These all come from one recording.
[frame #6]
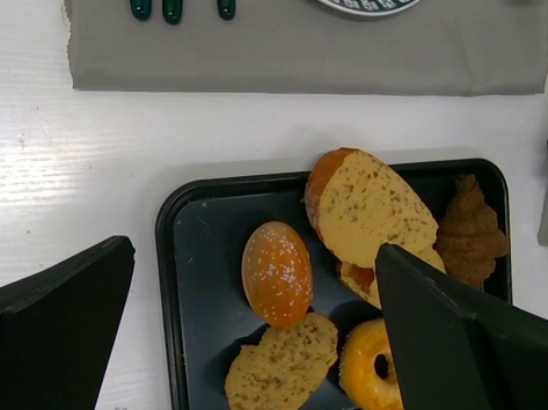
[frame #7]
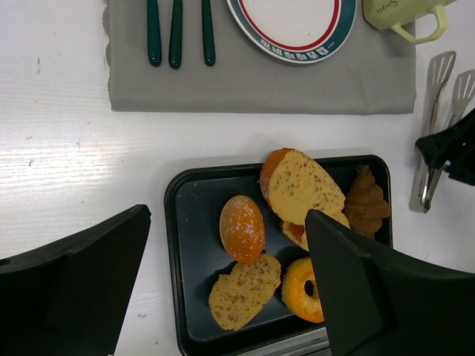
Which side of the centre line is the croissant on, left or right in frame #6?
right
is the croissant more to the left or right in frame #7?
right
